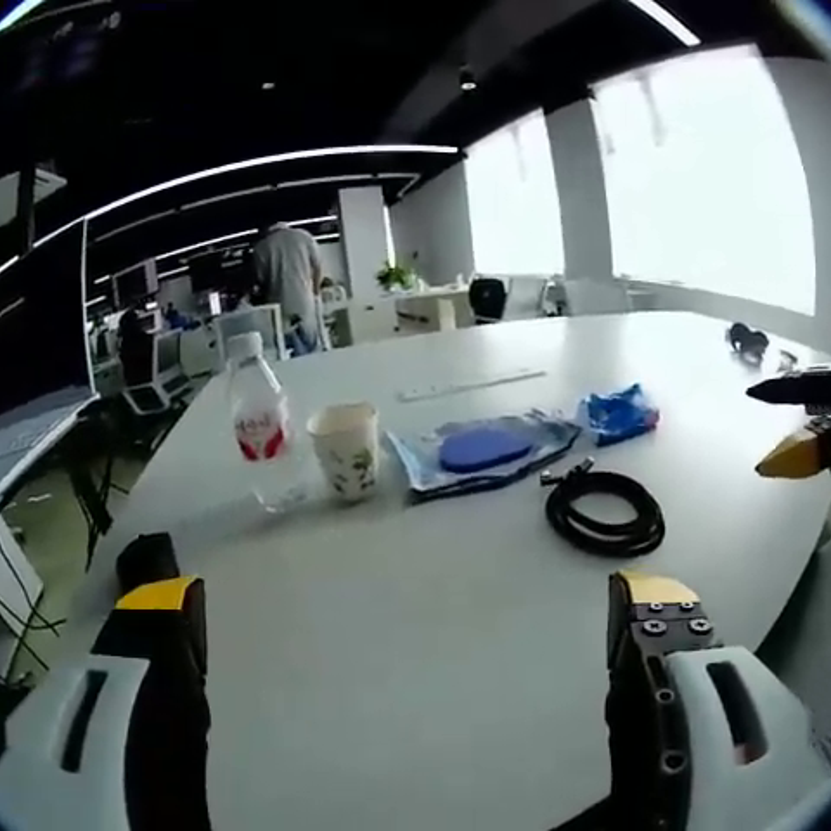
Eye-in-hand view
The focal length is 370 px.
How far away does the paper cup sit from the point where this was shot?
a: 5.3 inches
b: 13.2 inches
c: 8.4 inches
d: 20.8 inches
b: 13.2 inches
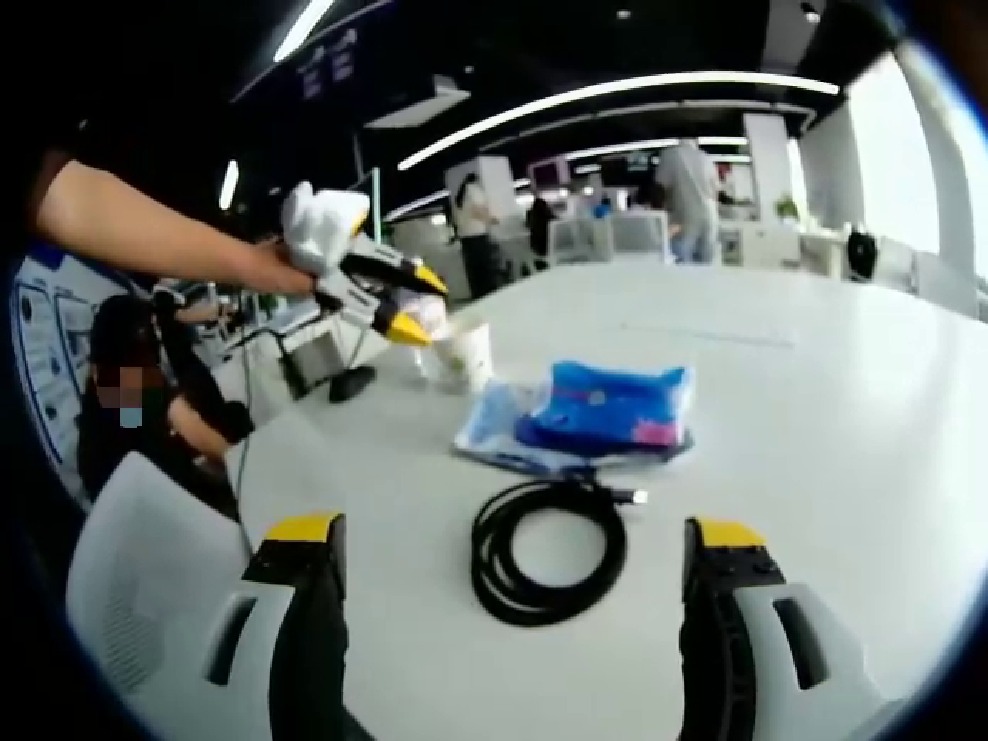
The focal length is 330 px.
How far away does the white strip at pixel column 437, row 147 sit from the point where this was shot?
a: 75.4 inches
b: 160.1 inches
b: 160.1 inches
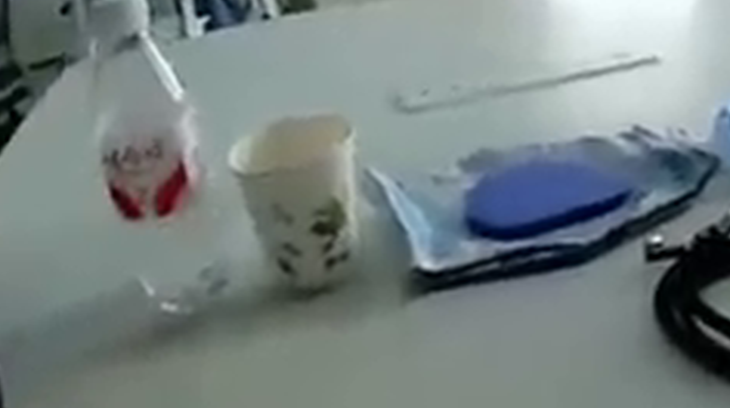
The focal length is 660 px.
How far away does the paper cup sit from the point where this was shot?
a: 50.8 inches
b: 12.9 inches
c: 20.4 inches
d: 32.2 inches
b: 12.9 inches
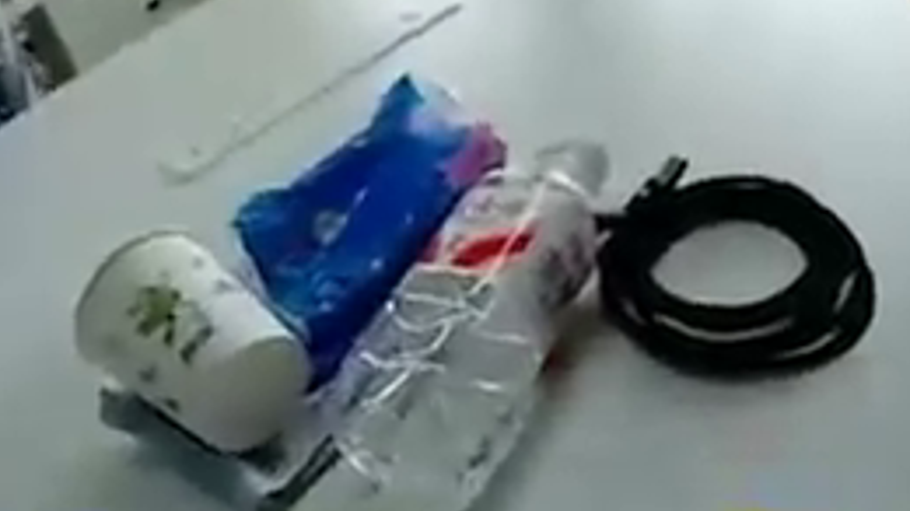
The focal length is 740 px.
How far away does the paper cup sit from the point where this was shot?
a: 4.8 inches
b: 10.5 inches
b: 10.5 inches
